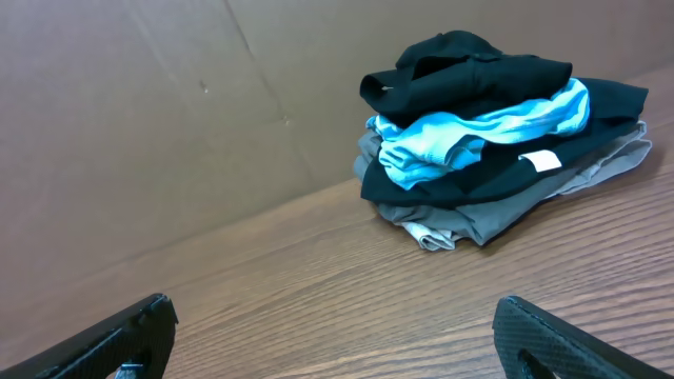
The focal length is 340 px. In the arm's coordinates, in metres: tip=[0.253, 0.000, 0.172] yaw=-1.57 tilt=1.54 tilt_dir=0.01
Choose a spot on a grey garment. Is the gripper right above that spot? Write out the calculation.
Grey garment: pixel (436, 225)
Going straight down, the gripper lands: below the image
Offset right in the image ≈ 0.053 m
Offset up in the image ≈ 0.246 m
Image right, in the arm's axes = (cos(yaw), sin(yaw)) = (cos(-1.57), sin(-1.57)) = (0.001, -1.000)
Image up, in the arm's axes = (-sin(yaw), cos(yaw)) = (1.000, 0.001)
Move = offset right * image right + offset up * image up = 0.053 * (0.001, -1.000) + 0.246 * (1.000, 0.001) = (0.246, -0.053) m
New position = tip + move = (0.253, 0.000) + (0.246, -0.053) = (0.499, -0.053) m
Length of the move = sqrt(0.246^2 + (-0.053)^2) = 0.252 m
Lined up (within 0.02 m)? 0.252 >= 0.02, so no
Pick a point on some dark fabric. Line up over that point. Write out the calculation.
Dark fabric: pixel (453, 72)
Going straight down, the gripper lands: below the image
Offset right in the image ≈ 0.124 m
Offset up in the image ≈ 0.314 m
Image right, in the arm's axes = (cos(yaw), sin(yaw)) = (cos(-1.57), sin(-1.57)) = (0.001, -1.000)
Image up, in the arm's axes = (-sin(yaw), cos(yaw)) = (1.000, 0.001)
Move = offset right * image right + offset up * image up = 0.124 * (0.001, -1.000) + 0.314 * (1.000, 0.001) = (0.314, -0.124) m
New position = tip + move = (0.253, 0.000) + (0.314, -0.124) = (0.567, -0.124) m
Length of the move = sqrt(0.314^2 + (-0.124)^2) = 0.338 m
Lined up before moving (within 0.02 m)? 0.338 >= 0.02, so no
